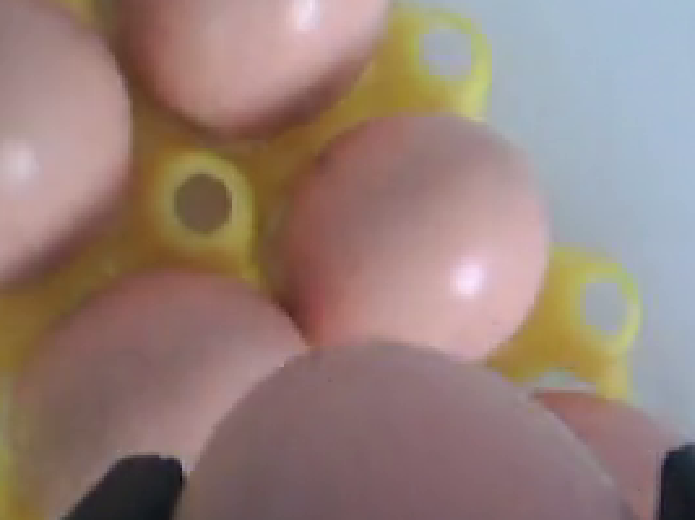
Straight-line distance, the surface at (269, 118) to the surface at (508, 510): 11.0 centimeters.
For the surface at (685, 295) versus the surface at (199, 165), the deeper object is the surface at (685, 295).
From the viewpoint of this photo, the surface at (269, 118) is 19.7 centimeters away.
